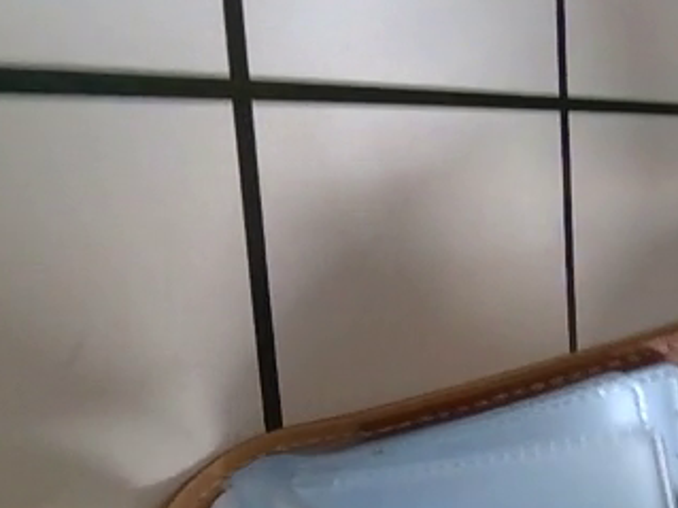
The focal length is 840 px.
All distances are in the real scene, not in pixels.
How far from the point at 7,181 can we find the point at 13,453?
3.5cm

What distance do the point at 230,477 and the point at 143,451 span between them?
0.055 ft

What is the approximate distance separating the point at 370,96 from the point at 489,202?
0.139 feet

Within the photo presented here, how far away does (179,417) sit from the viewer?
0.126 meters

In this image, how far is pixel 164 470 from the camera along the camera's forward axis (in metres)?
0.124

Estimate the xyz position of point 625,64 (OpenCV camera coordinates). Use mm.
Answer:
(77, -50, 230)

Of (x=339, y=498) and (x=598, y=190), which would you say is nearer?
(x=339, y=498)

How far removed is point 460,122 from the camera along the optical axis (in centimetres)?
17.8

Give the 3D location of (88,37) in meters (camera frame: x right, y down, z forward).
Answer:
(-0.034, -0.029, 0.118)

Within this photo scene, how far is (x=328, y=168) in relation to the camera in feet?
0.492

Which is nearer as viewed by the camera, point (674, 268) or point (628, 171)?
point (628, 171)

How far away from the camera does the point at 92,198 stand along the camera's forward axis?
117 mm

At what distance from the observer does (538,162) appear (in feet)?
0.652

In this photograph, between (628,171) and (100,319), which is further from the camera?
(628,171)

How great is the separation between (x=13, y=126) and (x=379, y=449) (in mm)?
75

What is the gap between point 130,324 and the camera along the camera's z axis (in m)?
0.121

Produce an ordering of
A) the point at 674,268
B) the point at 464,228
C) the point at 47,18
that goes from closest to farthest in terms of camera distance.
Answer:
the point at 47,18 → the point at 464,228 → the point at 674,268

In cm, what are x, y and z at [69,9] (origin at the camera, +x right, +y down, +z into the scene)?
(-3.6, -3.2, 11.6)

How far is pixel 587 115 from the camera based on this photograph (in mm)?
216

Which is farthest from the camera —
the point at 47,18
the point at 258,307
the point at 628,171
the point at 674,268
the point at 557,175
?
the point at 674,268

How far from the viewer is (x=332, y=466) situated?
134mm

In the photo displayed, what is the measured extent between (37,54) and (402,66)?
74 millimetres
